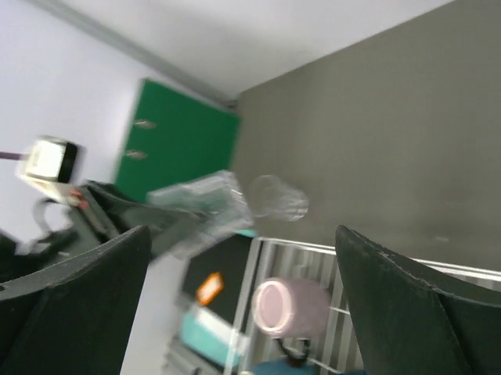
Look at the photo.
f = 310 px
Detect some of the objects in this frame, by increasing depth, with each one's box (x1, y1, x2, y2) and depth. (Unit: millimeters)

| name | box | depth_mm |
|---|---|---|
| pink mug | [252, 277, 330, 339] | 428 |
| white wire dish rack | [233, 238, 501, 375] | 483 |
| clear plastic cup | [247, 175, 309, 221] | 705 |
| blue object | [237, 229, 258, 238] | 717 |
| orange object | [196, 272, 224, 306] | 749 |
| blue object | [180, 311, 240, 366] | 770 |
| green cabinet | [115, 80, 240, 202] | 780 |

